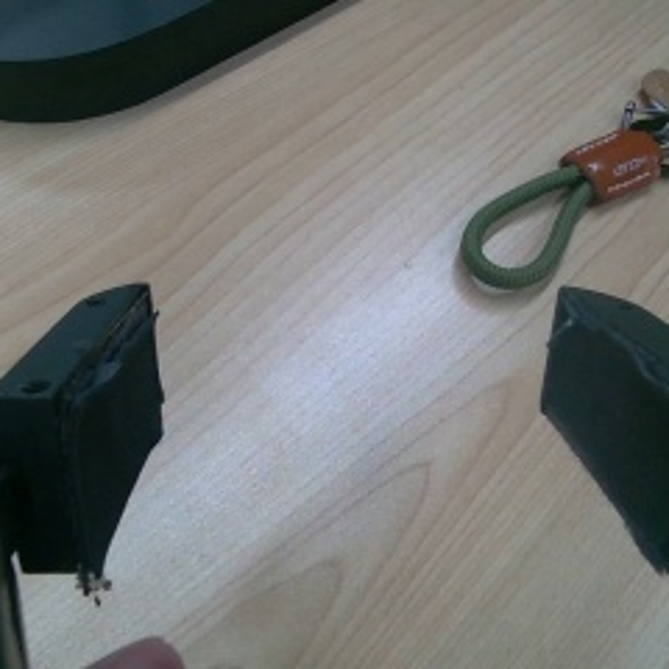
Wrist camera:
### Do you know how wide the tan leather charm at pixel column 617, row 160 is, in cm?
2.4 centimeters or so.

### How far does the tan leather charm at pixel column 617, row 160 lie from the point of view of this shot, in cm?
Maybe 22.7 centimeters.

